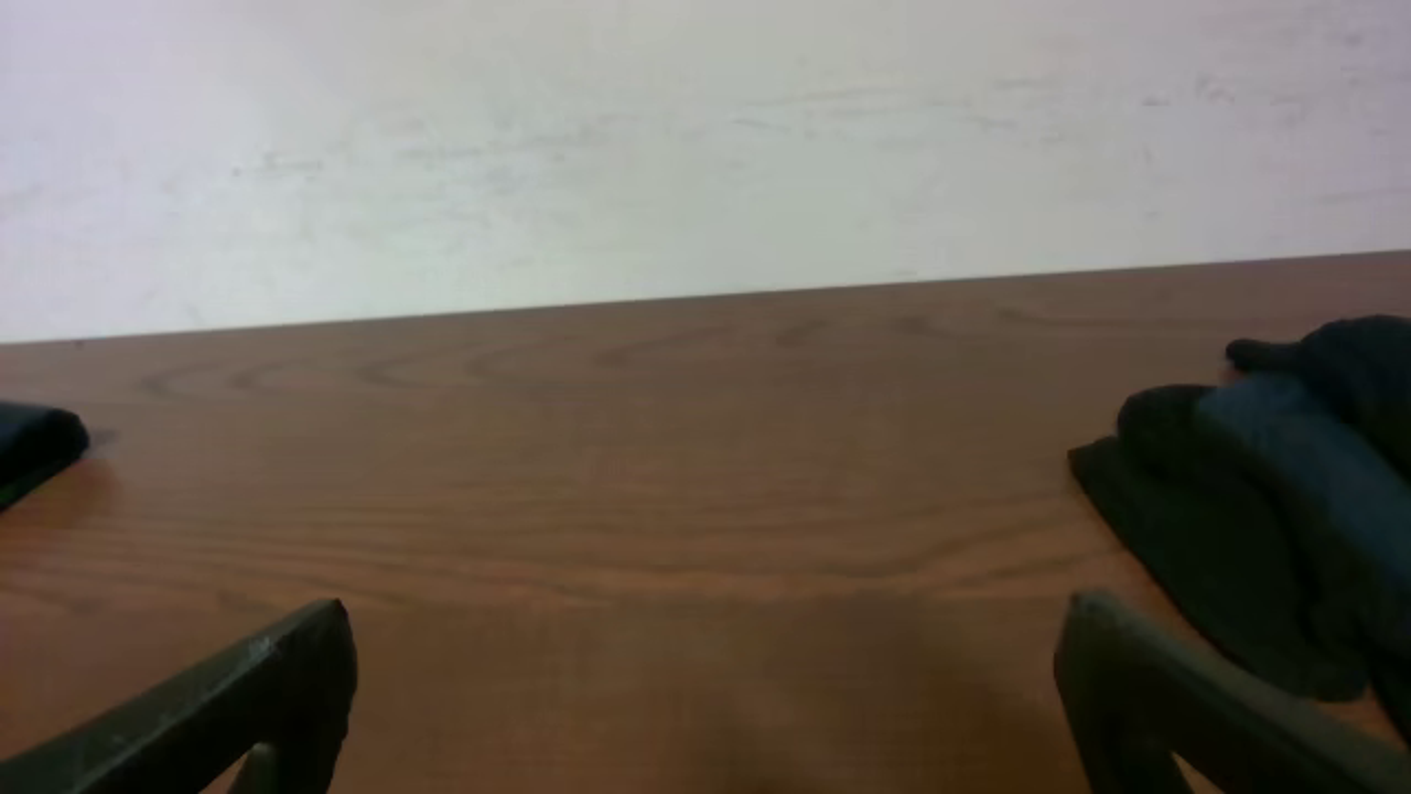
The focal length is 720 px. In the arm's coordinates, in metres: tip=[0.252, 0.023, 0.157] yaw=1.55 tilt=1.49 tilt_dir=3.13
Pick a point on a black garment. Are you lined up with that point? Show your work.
Black garment: at (1178, 492)
Where the gripper would land if lowered vertically: below the picture
Gap right in the picture ≈ 0.202 m
Gap up in the picture ≈ 0.200 m
Picture right, in the arm's axes = (cos(yaw), sin(yaw)) = (cos(1.55), sin(1.55)) = (0.021, 1.000)
Picture up, in the arm's axes = (-sin(yaw), cos(yaw)) = (-1.000, 0.021)
Move = gap right · picture right + gap up · picture up = 0.202 · (0.021, 1.000) + 0.200 · (-1.000, 0.021) = (-0.196, 0.206) m
Goal = tip + move = (0.252, 0.023) + (-0.196, 0.206) = (0.056, 0.229) m
Distance to move = √((-0.196)² + 0.206²) = 0.284 m
Lined up (within 0.02 m)? 0.284 ≥ 0.02, so no
